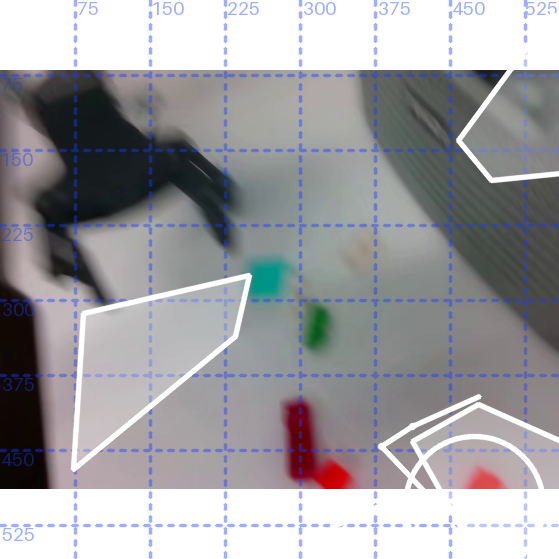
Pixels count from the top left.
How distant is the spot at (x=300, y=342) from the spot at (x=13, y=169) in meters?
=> My estimate is 0.360 m.
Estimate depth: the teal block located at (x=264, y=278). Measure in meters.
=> It's 0.399 m away.
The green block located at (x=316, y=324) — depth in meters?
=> 0.369 m or so.
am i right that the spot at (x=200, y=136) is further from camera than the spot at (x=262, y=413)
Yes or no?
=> Yes.
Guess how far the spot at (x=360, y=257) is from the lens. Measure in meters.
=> I'd estimate 0.390 m.
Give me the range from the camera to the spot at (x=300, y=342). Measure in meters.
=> I'd estimate 0.364 m.
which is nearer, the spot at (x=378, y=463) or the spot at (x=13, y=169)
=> Closer: the spot at (x=378, y=463)
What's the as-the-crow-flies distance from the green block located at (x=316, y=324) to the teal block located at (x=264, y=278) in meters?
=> Approximately 0.059 m.
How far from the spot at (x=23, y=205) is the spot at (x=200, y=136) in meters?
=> Approximately 0.178 m.
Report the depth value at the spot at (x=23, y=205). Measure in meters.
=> Looks like 0.500 m.
